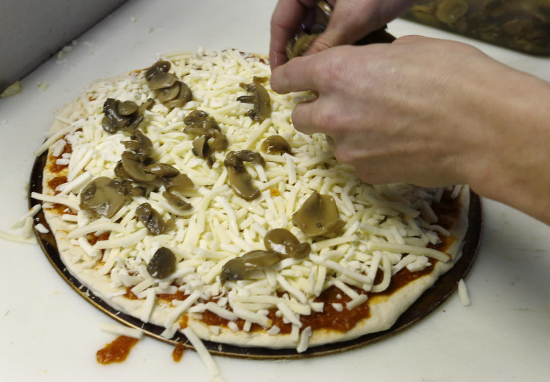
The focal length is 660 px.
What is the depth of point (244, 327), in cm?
45.7
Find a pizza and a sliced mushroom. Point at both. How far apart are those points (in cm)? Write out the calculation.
Pizza: at (235, 210), depth ~ 50.6 cm
Sliced mushroom: at (247, 264), depth ~ 46.4 cm
Offset in the image plane ~ 3.8 cm
Depth offset = 50.6 - 46.4 = 4.2 cm
Distance = sqrt(offset in the image plane**2 + depth offset**2) = sqrt(3.8**2 + 4.2**2) = 5.7 cm
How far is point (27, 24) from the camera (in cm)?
67.7
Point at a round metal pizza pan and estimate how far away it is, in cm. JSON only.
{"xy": [242, 352], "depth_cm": 46.2}
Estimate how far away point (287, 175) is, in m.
0.529
